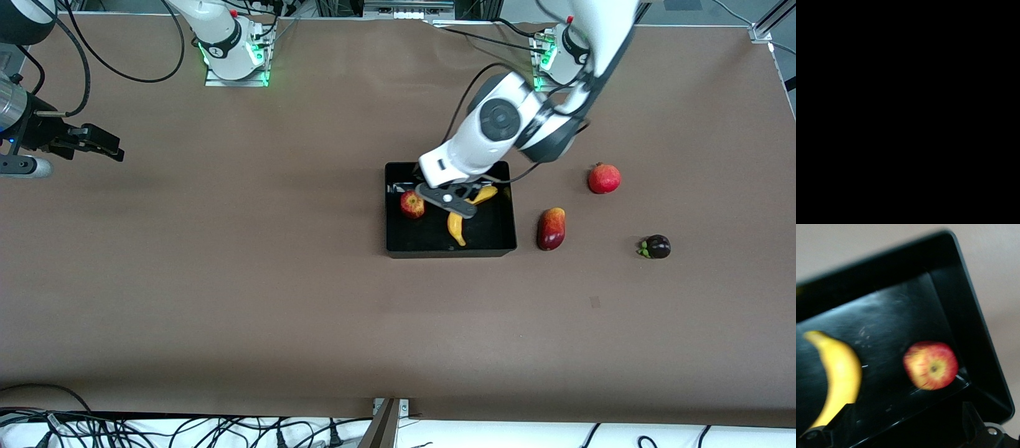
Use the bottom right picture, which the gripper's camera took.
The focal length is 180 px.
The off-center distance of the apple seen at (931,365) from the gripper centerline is 2.3 centimetres to the right.
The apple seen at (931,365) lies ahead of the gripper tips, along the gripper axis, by 7.5 centimetres.
